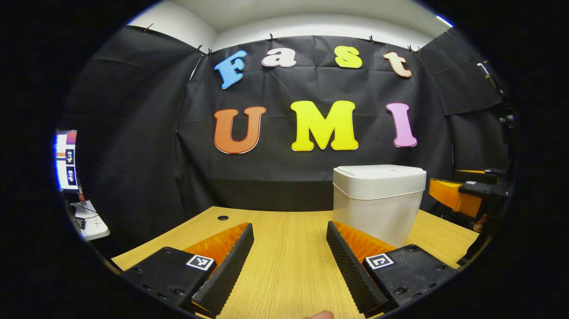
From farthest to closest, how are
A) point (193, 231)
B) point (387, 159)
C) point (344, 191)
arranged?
point (387, 159) → point (193, 231) → point (344, 191)

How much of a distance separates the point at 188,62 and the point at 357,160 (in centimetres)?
132.0

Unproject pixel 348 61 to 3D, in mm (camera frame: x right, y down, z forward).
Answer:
(428, -768, 799)

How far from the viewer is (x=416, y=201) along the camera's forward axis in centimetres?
22.8

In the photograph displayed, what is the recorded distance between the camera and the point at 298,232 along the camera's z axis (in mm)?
500

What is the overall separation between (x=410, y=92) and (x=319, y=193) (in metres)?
0.950

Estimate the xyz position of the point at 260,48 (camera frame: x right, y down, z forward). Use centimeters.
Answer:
(-19.4, -93.2, 85.4)

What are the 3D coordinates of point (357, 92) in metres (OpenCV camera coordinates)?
(0.434, -0.465, 0.783)

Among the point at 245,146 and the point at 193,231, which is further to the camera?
the point at 245,146

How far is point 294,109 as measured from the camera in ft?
2.629

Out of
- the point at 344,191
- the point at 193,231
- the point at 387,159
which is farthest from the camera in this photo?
the point at 387,159

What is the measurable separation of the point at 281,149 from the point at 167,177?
68.3 cm

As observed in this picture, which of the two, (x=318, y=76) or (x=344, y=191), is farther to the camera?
(x=318, y=76)

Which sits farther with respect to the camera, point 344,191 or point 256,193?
point 256,193

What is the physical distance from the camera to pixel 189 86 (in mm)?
786

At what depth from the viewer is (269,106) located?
81.5cm

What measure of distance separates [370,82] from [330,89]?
297 millimetres

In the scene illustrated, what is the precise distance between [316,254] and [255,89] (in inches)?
37.51

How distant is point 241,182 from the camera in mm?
784

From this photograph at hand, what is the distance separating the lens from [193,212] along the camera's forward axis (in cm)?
79.4

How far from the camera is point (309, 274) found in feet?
0.893

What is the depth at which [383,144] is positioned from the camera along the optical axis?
2.382 ft

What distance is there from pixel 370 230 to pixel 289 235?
1.025ft
